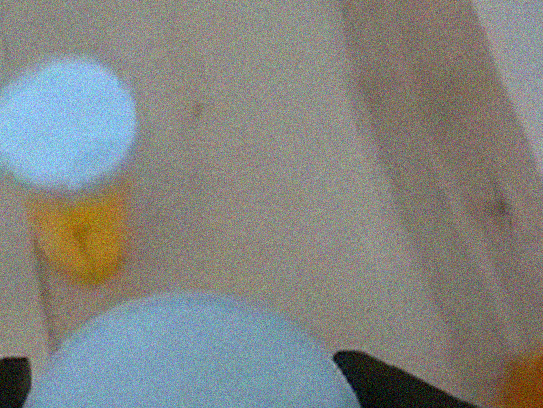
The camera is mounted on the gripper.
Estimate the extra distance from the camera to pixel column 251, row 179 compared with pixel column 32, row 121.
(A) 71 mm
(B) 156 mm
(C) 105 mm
A

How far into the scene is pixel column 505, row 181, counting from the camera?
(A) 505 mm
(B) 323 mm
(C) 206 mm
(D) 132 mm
C

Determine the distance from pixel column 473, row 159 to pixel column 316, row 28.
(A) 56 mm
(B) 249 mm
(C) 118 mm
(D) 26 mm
A

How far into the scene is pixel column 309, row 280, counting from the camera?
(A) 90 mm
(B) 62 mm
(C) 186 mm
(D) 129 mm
C

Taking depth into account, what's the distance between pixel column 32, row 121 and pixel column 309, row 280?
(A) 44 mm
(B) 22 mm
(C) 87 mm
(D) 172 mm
C

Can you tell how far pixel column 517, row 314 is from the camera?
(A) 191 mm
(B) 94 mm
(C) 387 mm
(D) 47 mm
A

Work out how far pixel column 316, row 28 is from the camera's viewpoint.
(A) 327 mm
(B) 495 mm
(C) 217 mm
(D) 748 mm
C

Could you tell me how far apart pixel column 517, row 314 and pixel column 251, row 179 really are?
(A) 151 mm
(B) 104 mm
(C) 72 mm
C

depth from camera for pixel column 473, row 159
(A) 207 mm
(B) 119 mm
A

